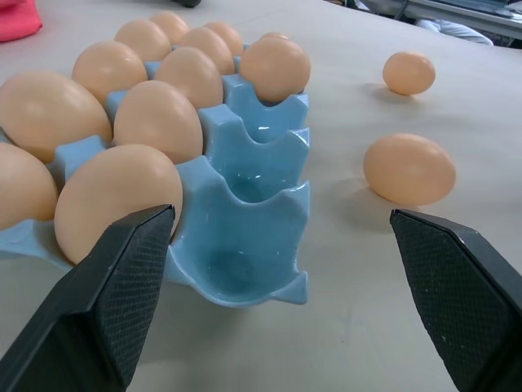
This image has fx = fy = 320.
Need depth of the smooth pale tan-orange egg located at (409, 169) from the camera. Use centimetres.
16.7 centimetres
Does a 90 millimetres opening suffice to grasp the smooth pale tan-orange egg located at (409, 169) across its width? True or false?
True
